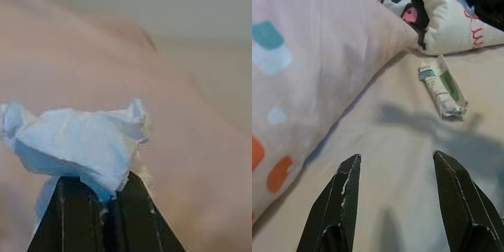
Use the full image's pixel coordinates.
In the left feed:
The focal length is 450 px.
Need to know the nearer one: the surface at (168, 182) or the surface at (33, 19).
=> the surface at (168, 182)
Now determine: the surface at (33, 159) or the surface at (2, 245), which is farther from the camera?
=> the surface at (2, 245)
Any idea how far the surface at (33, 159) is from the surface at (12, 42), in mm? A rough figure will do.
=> about 203 mm
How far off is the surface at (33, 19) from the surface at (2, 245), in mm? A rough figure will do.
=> about 163 mm
